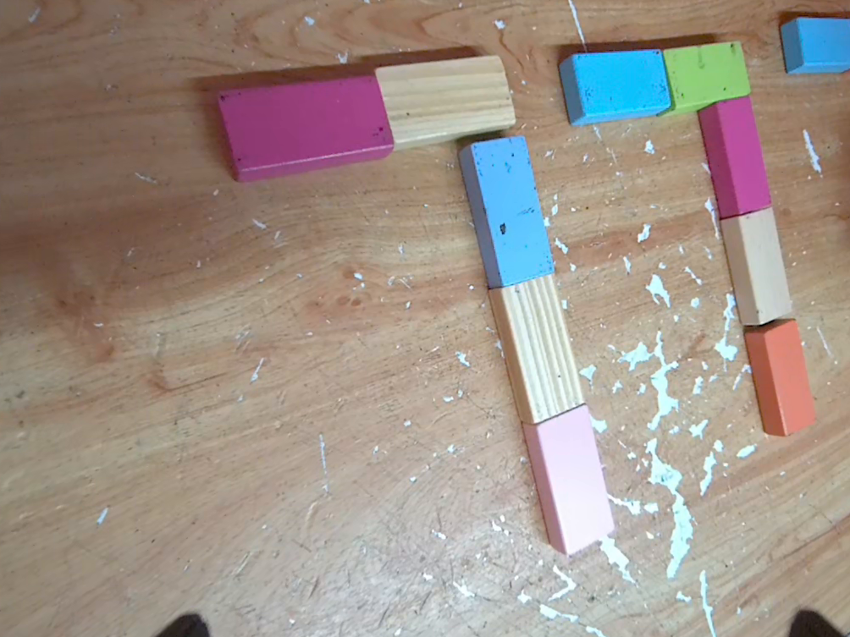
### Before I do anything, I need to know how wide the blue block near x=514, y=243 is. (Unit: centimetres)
3.1 cm.

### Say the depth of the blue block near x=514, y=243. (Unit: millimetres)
254 mm.

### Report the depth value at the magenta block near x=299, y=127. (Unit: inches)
8.4 in.

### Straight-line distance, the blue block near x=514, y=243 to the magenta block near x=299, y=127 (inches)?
3.9 in.

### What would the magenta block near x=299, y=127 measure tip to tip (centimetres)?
5.9 cm.

